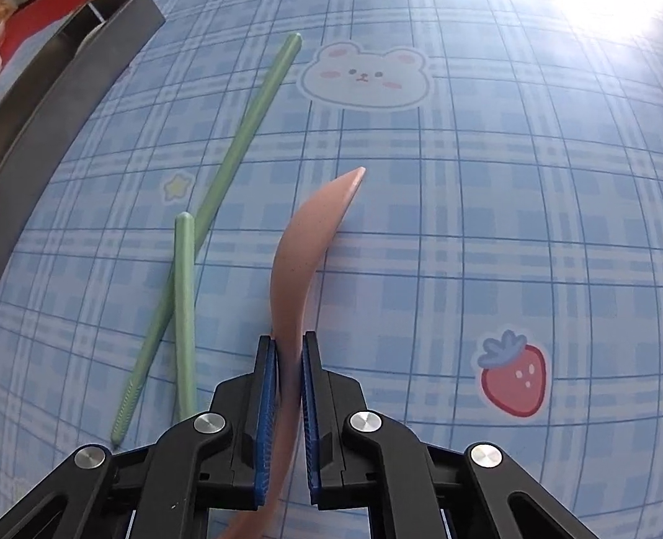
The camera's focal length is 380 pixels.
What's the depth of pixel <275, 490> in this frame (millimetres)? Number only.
113

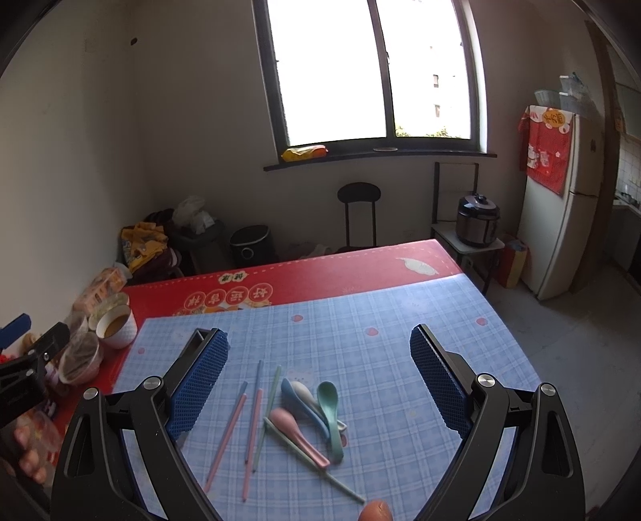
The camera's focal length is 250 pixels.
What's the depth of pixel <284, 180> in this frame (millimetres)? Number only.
1344

